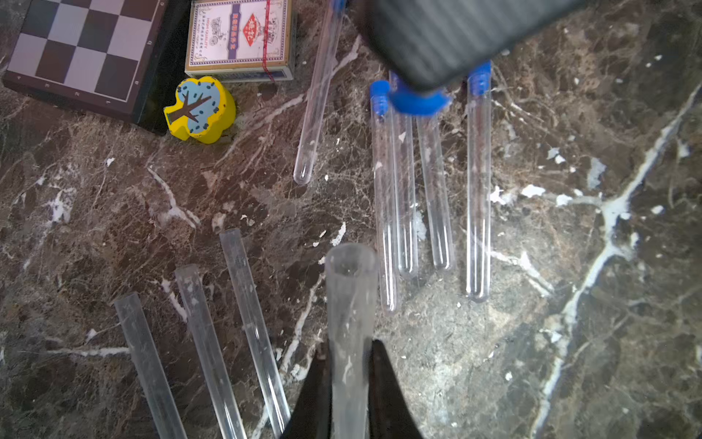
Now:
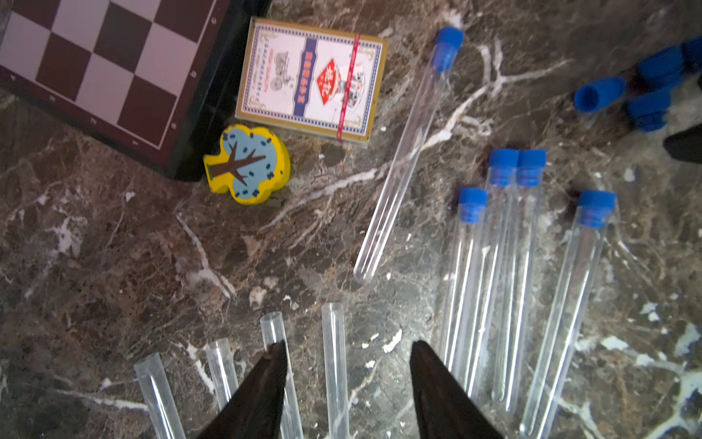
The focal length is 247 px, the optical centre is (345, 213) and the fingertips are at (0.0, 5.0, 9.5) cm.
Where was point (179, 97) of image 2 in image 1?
[139, 61]
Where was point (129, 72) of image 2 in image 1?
[103, 53]
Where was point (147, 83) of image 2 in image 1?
[116, 57]
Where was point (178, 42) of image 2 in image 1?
[138, 24]
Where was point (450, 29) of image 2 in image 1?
out of view
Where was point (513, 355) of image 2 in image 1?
[445, 222]
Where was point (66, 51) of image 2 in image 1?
[58, 50]
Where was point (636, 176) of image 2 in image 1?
[510, 50]
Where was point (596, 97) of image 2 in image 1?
out of view
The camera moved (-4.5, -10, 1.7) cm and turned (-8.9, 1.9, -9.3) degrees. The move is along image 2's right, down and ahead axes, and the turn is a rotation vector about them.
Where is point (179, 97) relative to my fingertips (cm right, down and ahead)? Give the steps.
Same point in image 1: (139, 61)
Lens distortion: small
Without the rotation = (139, 61) rotated by (8.9, -1.9, 9.3) degrees = (131, -43)
Disparity in y = -43 − 97 = -140 px
Pixels from centre = -43 − 213 = -256 px
Depth = (focal length × move down − pixels from centre × move ahead) / disparity = (247 × (-10) − (-256) × 1.7) / (-140) = (-2470 − (-435.2)) / (-140) = -2034.8 / (-140) = 14.5 cm
Right of the camera ≈ -9.7 cm
Down from the camera ≈ -6.4 cm
From the fingertips = (right, down, depth) − fingertips = (-9.7, -6.4, 14.5) − (0.0, 5.0, 9.5) = (-9.7, -11.4, 5.0) cm
Between the fingers? no
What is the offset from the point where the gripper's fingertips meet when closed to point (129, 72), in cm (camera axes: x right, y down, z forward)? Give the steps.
Same point in image 1: (103, 53)
Lens distortion: small
Without the rotation = (103, 53) rotated by (8.9, -1.9, 9.3) degrees = (88, -63)
Disparity in y = -63 − 72 = -135 px
Pixels from centre = -63 − 213 = -276 px
Depth = (focal length × move down − pixels from centre × move ahead) / disparity = (247 × (-10) − (-276) × 1.7) / (-135) = (-2470 − (-469.2)) / (-135) = -2000.8 / (-135) = 14.8 cm
Right of the camera ≈ -13.0 cm
Down from the camera ≈ -7.9 cm
From the fingertips = (right, down, depth) − fingertips = (-13.0, -7.9, 14.8) − (0.0, 5.0, 9.5) = (-13.0, -12.9, 5.3) cm
Between the fingers? no
